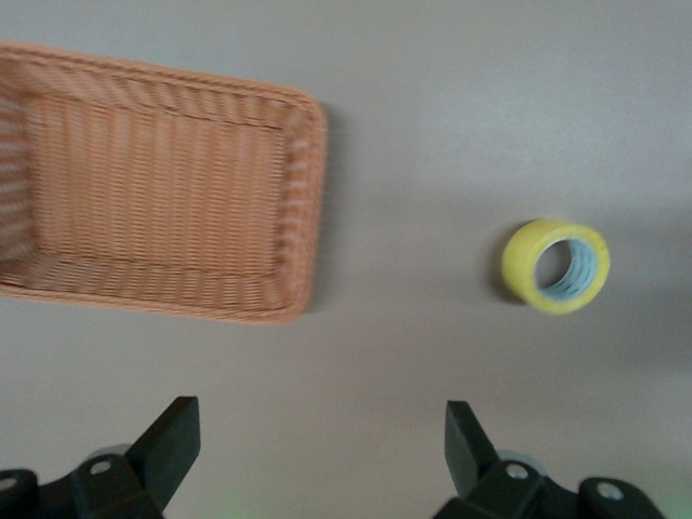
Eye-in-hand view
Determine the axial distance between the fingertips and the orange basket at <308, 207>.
10.8 in
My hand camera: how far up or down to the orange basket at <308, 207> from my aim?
up: 3.8 in
